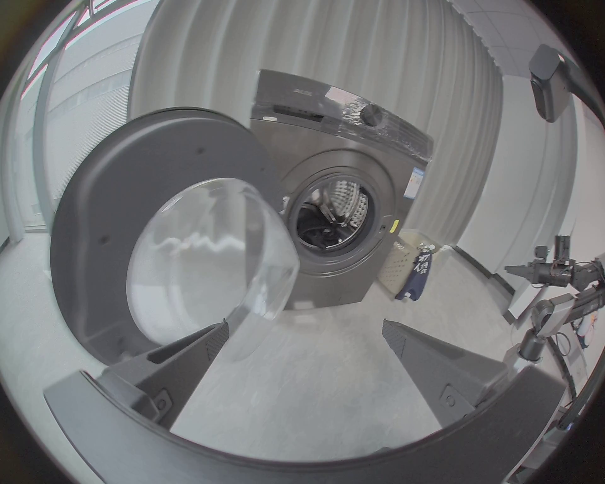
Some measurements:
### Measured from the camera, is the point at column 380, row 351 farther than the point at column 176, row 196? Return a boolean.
true

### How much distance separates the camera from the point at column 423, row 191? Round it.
48in

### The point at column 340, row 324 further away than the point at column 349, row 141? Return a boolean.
true

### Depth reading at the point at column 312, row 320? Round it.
28in

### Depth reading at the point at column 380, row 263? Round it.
27in

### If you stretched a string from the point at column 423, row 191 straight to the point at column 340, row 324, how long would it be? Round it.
53in

